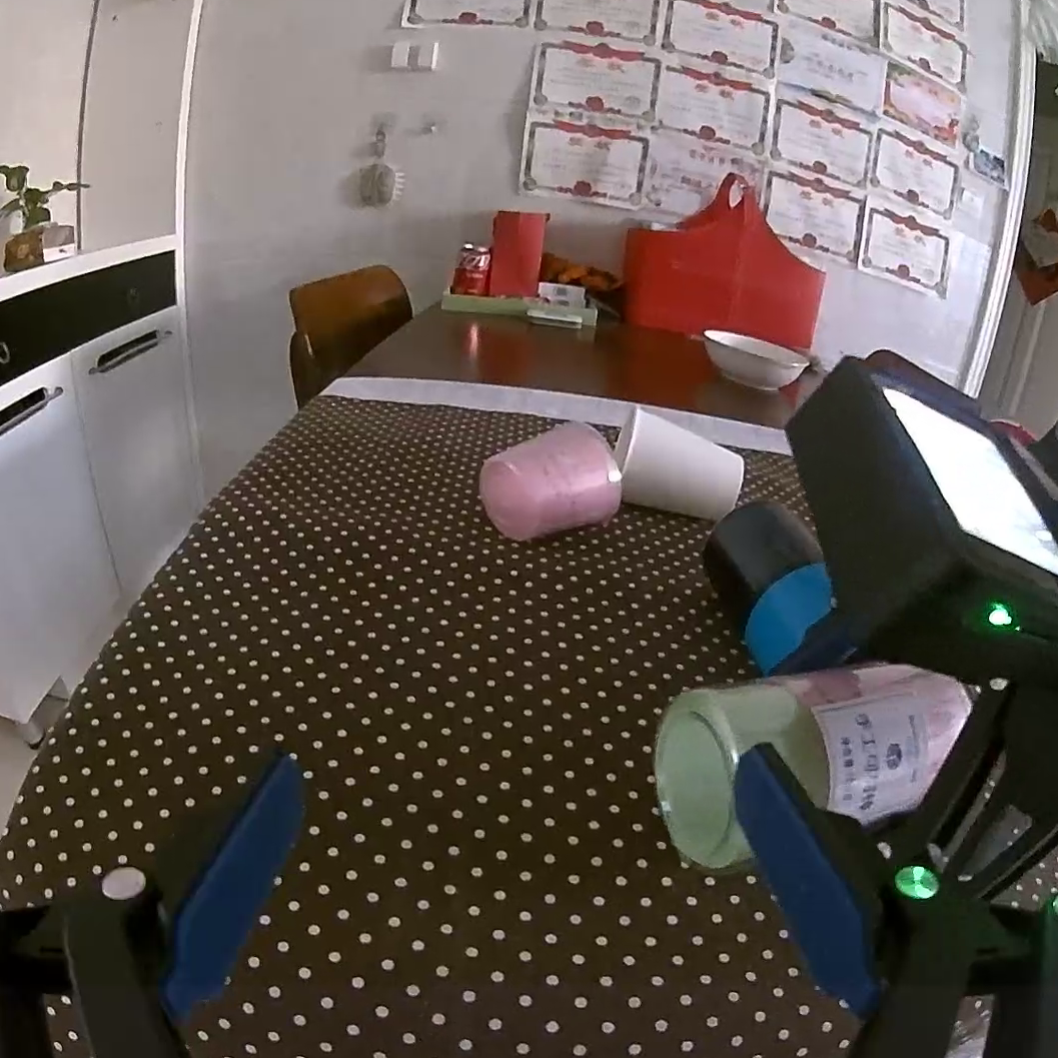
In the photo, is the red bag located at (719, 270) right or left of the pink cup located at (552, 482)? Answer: right
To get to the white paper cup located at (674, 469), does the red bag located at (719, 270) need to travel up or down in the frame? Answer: down
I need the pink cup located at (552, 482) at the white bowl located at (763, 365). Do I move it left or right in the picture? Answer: right
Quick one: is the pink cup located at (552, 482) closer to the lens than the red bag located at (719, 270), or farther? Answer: closer
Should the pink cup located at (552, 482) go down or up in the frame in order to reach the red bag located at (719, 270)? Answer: up
